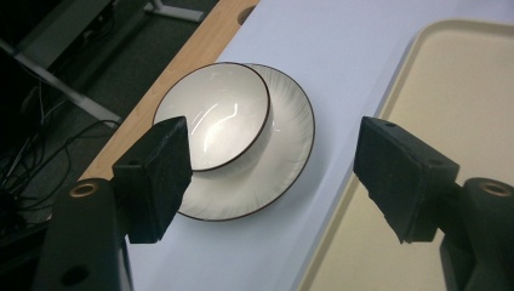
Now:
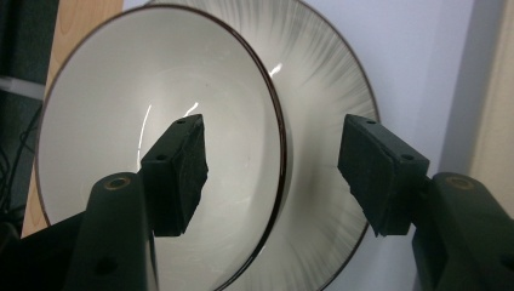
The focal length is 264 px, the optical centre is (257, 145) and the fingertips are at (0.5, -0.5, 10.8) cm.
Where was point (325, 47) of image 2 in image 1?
[302, 104]
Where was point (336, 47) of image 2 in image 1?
[306, 105]
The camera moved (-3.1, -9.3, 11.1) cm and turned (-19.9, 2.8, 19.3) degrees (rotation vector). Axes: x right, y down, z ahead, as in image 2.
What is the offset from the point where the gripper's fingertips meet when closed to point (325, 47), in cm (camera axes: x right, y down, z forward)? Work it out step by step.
Match in image 1: (302, 104)
Lens distortion: small
With the camera's turn undone = (302, 104) rotated by (19.9, -2.8, -19.3) degrees = (259, -10)
Disparity in x = 259 - 325 = -66 px
Pixels from centre = 259 - 257 = 2 px
Depth = (focal length · move right - pixels from centre · move ahead) / disparity = (264 · (-3.1) - 2 · 11.1) / (-66) = (-818.4 - 22.2) / (-66) = -840.6 / (-66) = 12.7 cm
Right of the camera = (x - centre x) · depth / focal length = (325 - 257) · 12.7 / 264 = 3.3 cm
Down from the camera = (y - centre y) · depth / focal length = (47 - 145) · 12.7 / 264 = -4.7 cm
From the fingertips = (right, down, depth) - fingertips = (3.3, -4.7, 12.7) - (0.5, -0.5, 10.8) = (2.8, -4.2, 1.9) cm
Would closing now pinch that exact spot? no
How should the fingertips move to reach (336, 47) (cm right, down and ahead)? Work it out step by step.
Match in image 1: (306, 105)
Lens distortion: small
With the camera's turn undone = (306, 105) rotated by (19.9, -2.8, -19.3) degrees = (264, -10)
Disparity in x = 264 - 336 = -72 px
Pixels from centre = 264 - 257 = 7 px
Depth = (focal length · move right - pixels from centre · move ahead) / disparity = (264 · (-3.1) - 7 · 11.1) / (-72) = (-818.4 - 77.7) / (-72) = -896.1 / (-72) = 12.4 cm
Right of the camera = (x - centre x) · depth / focal length = (336 - 257) · 12.4 / 264 = 3.7 cm
Down from the camera = (y - centre y) · depth / focal length = (47 - 145) · 12.4 / 264 = -4.6 cm
From the fingertips = (right, down, depth) - fingertips = (3.7, -4.6, 12.4) - (0.5, -0.5, 10.8) = (3.2, -4.1, 1.6) cm
Would closing now pinch that exact spot? no
